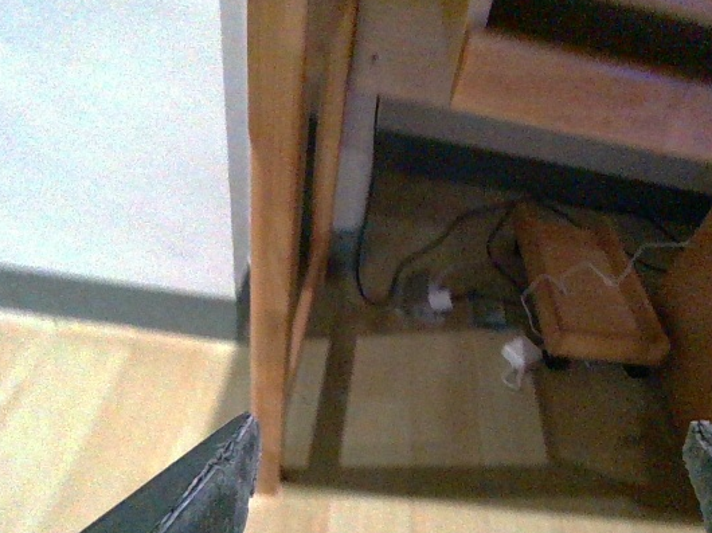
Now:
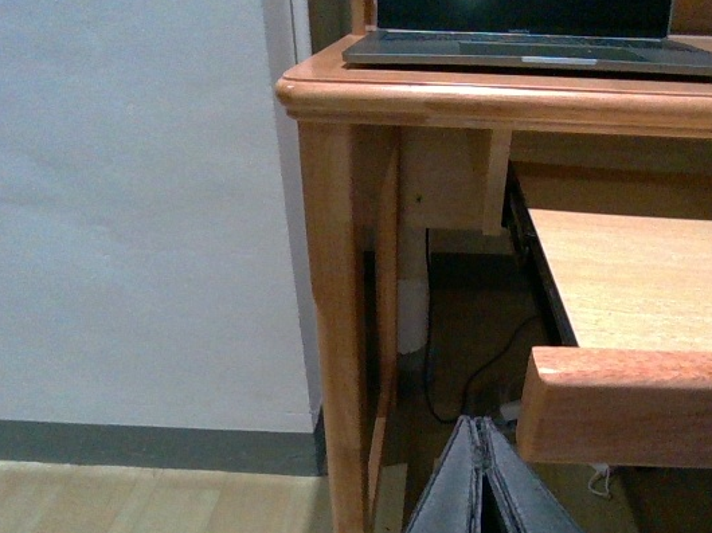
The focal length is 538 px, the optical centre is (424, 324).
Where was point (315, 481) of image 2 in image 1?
[233, 347]
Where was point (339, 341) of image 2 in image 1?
[274, 193]
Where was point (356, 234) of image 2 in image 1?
[306, 69]
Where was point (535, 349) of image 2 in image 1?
moved
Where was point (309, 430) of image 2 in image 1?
[231, 294]
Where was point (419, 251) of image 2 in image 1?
[366, 120]
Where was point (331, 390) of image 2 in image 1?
[260, 246]
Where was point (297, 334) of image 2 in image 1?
[225, 190]
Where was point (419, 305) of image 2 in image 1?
[359, 179]
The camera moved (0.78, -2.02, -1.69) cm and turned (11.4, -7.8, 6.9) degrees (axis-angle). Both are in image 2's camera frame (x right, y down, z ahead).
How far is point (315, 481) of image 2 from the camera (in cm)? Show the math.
Match in image 1: (233, 347)
Lens distortion: small
Without the rotation = (233, 347) rotated by (-11.4, 7.8, -6.9) degrees = (318, 472)
Parallax in y = 472 − 481 = -9 px, too small to triangulate
Depth ≈ 96.2 cm
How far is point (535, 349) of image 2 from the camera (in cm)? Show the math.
Match in image 1: it moved, so can't triangulate
Depth ≈ 20.1 cm
